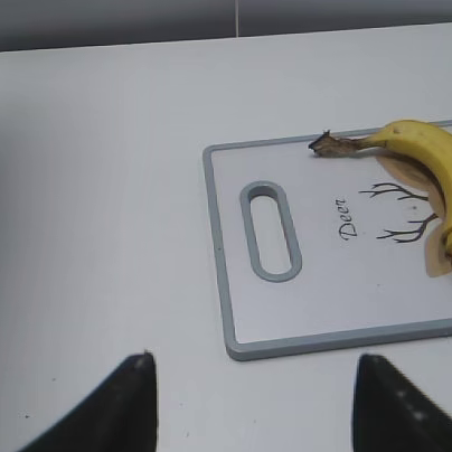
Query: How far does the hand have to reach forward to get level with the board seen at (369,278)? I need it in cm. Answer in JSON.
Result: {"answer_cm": 28.6}
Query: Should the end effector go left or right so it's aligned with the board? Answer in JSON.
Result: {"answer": "right"}
